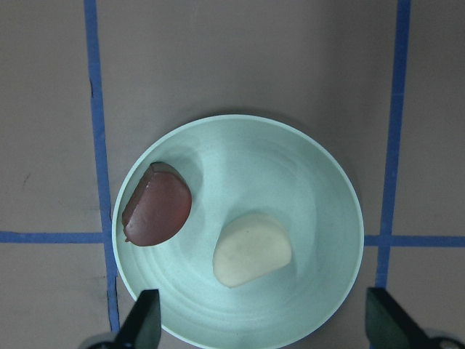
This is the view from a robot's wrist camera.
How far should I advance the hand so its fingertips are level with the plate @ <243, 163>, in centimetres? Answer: Along where the gripper points, the separation between its tips and the plate @ <243, 163> is 12 cm.
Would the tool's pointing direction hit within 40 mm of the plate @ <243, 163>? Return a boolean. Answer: False
